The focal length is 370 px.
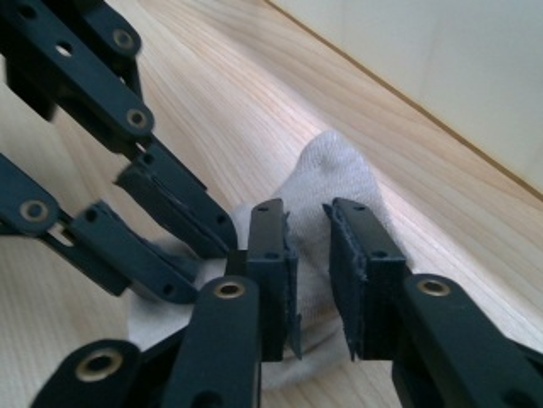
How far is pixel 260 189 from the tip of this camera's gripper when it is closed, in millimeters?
56

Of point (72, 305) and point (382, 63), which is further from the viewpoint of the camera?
point (382, 63)

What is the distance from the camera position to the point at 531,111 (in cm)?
12.8

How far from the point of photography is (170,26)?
0.823 feet

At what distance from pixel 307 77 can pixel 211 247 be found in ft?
0.43

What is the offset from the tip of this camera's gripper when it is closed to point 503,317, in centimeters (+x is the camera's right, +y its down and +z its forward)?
(6.9, 3.2, 1.1)

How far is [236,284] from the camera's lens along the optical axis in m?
0.07

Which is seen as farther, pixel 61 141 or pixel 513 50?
pixel 61 141

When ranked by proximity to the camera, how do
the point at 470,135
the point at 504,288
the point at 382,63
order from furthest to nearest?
1. the point at 382,63
2. the point at 470,135
3. the point at 504,288

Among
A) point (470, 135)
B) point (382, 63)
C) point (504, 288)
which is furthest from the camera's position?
point (382, 63)

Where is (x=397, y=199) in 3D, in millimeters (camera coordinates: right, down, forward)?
(53, -2, 155)

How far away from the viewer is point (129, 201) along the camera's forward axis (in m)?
0.17

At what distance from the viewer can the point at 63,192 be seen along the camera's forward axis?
17.5 centimetres

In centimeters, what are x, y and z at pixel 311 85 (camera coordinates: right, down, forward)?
(2.2, -6.4, 20.1)

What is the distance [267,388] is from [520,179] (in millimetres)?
130

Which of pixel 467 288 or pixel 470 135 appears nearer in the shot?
pixel 467 288

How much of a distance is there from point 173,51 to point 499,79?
0.601 feet

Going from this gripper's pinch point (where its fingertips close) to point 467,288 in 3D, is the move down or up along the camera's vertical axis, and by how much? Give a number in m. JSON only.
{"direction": "down", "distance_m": 0.024}

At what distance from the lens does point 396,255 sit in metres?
0.07

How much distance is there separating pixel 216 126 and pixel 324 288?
4.81 inches

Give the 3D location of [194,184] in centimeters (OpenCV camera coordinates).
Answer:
(-2.3, -0.6, 10.9)

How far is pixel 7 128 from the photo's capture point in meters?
0.21

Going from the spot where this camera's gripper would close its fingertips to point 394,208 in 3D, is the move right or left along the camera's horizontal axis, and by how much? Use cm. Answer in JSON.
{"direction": "right", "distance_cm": 4.1}

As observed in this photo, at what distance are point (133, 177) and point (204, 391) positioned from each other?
0.07 m

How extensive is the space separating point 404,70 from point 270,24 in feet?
0.35

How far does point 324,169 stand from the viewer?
97 mm

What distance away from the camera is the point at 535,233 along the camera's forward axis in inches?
5.49
